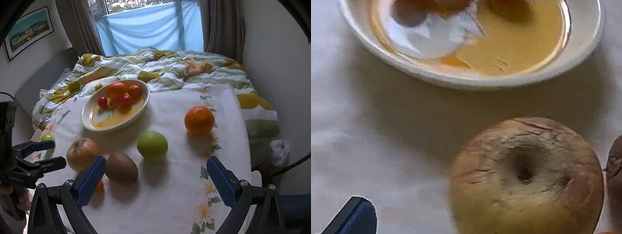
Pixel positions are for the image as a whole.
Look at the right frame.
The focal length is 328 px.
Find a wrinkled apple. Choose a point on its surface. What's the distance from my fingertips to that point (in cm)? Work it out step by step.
Where the fingertips would meet: pixel (514, 193), depth ~ 13.1 cm
Wrinkled apple: pixel (526, 191), depth ~ 12.6 cm
Ahead = object depth - fingertip depth = 12.6 - 13.1 = -0.5 cm
Right of the fingertips ~ 0.5 cm
Down from the fingertips ~ -0.2 cm
Distance = sqrt(ahead**2 + right**2 + down**2) = sqrt((-0.5)**2 + 0.5**2 + (-0.2)**2) = 0.7 cm
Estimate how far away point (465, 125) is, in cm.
19.8
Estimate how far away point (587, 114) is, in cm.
22.5
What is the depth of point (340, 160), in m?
0.167
